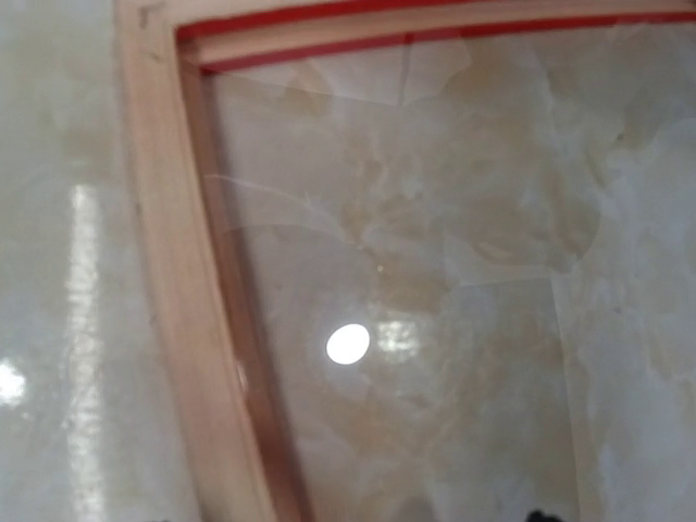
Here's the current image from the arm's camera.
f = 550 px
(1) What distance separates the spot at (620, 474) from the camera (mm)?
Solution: Around 138 mm.
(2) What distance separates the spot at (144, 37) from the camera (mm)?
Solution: Around 132 mm.
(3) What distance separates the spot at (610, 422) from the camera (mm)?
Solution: Around 141 mm.
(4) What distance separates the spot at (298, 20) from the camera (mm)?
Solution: Around 151 mm.
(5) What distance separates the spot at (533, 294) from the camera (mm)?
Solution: Around 146 mm.
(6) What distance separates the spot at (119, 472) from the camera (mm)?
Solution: Around 124 mm.
